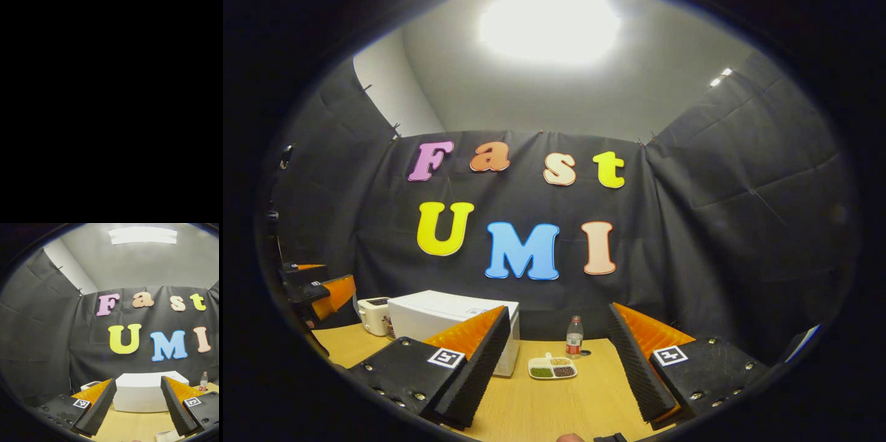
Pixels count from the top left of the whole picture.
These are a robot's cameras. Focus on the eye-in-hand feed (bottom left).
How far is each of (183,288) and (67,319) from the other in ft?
5.350

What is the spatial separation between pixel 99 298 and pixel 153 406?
4.672 ft

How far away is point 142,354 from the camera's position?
2.816 ft

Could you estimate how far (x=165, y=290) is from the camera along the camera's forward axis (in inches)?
40.07

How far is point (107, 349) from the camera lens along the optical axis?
0.973m

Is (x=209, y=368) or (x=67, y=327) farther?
(x=67, y=327)

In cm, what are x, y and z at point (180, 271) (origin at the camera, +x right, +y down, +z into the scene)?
(149.5, -169.7, 139.1)

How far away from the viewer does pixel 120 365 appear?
0.885 meters

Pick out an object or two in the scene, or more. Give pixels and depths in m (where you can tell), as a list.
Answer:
- wooden table (136, 426)
- white microwave (139, 393): 0.403 m
- toaster (90, 384): 0.688 m

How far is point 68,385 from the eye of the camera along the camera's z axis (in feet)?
2.858

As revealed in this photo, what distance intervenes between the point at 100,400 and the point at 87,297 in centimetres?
150.5

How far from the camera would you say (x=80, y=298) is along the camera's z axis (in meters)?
1.374

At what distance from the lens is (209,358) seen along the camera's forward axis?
0.565 metres

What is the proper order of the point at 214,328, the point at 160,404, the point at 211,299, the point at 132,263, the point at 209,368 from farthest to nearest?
the point at 132,263 → the point at 211,299 → the point at 214,328 → the point at 209,368 → the point at 160,404

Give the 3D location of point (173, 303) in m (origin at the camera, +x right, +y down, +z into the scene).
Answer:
(0.719, -0.404, 0.916)

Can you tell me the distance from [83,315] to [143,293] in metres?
0.840

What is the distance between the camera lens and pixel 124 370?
86.4cm

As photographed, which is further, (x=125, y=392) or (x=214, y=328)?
(x=214, y=328)
